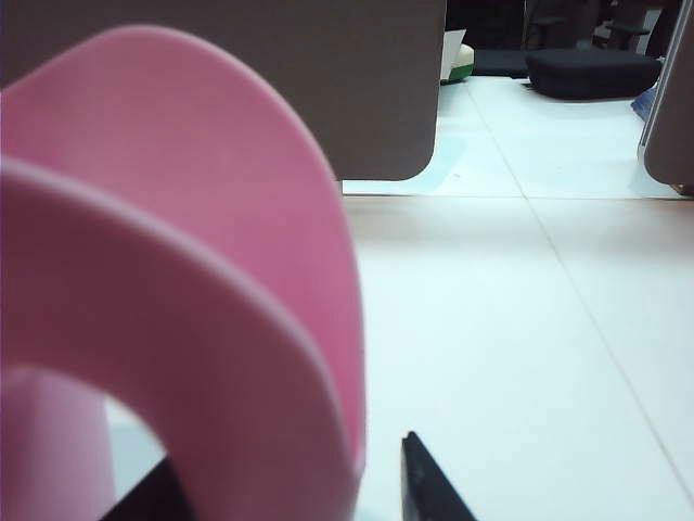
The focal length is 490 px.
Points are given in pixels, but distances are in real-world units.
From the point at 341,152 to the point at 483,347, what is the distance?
0.812 ft

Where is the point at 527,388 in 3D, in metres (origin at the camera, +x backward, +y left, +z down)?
(-0.294, -0.103, 0.077)

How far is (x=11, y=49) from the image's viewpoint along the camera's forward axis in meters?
0.439

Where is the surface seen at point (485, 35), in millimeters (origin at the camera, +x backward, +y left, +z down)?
(-2499, -665, -1127)

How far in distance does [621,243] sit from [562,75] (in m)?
0.481

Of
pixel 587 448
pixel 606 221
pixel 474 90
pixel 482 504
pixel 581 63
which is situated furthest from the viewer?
pixel 474 90

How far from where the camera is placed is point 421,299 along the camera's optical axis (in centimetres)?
36.9

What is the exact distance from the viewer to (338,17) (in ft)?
1.374

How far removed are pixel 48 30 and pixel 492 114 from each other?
0.586m

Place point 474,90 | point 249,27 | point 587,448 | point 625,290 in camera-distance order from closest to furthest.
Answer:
point 587,448 → point 625,290 → point 249,27 → point 474,90

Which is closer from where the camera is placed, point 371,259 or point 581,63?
point 371,259

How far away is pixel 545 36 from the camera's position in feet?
8.560

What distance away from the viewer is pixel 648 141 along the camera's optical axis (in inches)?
18.48

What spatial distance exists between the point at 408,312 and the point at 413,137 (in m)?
0.198

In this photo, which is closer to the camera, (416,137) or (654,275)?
(654,275)

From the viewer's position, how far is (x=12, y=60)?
44.4 cm

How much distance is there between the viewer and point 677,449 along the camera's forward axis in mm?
257

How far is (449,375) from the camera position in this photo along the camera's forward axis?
303mm

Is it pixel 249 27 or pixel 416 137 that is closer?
pixel 249 27

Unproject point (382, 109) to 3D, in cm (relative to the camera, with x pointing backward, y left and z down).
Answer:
(-46.0, -2.7, -13.9)

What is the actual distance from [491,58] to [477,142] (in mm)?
532

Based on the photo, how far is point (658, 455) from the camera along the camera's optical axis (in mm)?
254

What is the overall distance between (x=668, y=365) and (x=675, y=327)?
0.141 feet
